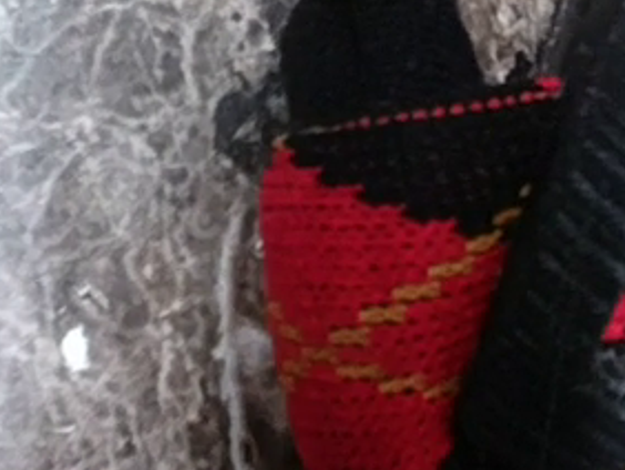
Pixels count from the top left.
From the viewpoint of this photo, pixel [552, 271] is 0.062 m away.
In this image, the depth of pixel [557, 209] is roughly 0.060 m.
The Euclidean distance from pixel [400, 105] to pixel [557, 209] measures 0.018 m.
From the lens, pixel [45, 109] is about 0.086 m away.
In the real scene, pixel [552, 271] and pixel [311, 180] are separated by 0.024 m, point to point.
